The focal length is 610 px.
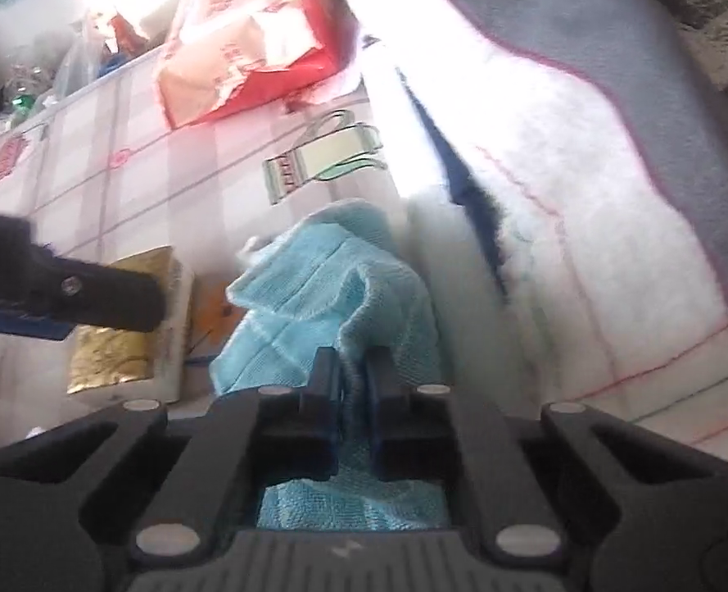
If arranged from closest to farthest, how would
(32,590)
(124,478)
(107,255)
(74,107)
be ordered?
(32,590), (124,478), (107,255), (74,107)

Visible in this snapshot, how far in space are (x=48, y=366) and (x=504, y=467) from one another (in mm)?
307

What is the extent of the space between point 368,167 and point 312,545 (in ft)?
0.828

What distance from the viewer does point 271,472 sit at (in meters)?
0.092

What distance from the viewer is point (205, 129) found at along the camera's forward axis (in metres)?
0.385

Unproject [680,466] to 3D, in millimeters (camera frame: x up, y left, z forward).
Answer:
(-24, -42, 73)

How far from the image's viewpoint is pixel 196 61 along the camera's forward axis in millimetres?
335

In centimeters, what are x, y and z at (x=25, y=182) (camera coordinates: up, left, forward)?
(8.9, 28.5, 45.5)

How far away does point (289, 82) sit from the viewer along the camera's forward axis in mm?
355

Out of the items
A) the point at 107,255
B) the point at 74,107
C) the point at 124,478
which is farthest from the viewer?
the point at 74,107

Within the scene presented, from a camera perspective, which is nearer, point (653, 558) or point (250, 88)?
point (653, 558)

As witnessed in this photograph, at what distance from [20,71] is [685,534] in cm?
222.2

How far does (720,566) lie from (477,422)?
4.3 centimetres

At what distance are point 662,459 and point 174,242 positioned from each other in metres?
0.298

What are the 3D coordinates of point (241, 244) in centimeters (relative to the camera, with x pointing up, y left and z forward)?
(2.6, 6.2, 30.8)

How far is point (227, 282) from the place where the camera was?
0.295 meters

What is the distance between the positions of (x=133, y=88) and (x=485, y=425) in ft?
1.561

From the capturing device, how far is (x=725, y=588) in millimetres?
49

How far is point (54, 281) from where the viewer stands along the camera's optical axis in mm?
137

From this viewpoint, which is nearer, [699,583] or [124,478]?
[699,583]

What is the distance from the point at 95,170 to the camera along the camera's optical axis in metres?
0.418

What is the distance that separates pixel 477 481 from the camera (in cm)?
7.2
